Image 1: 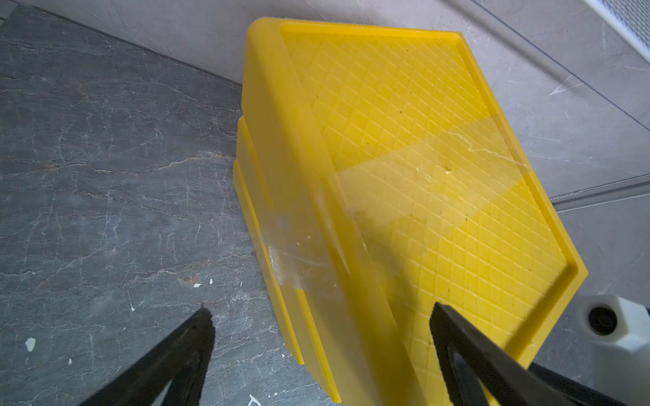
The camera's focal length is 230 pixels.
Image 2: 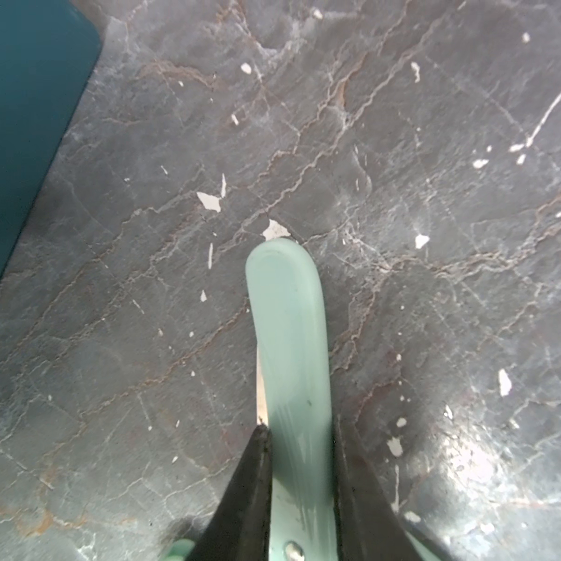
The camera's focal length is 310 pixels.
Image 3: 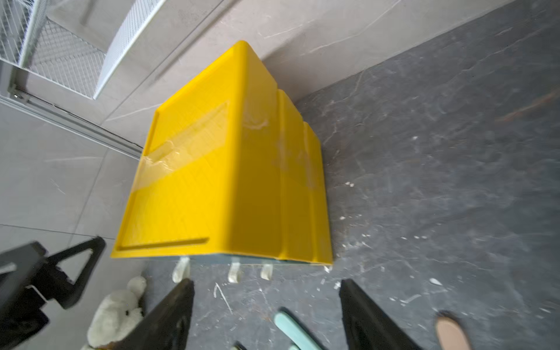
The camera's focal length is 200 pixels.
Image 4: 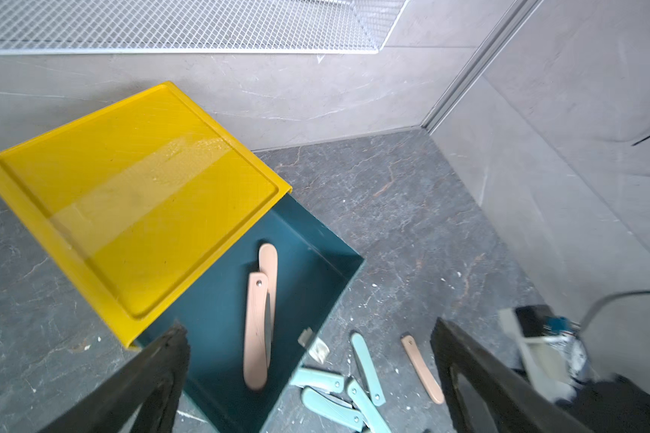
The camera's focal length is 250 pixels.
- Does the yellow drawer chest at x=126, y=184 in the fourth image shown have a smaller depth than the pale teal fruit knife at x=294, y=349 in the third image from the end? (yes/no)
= No.
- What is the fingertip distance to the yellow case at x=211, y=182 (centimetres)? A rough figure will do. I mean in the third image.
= 9
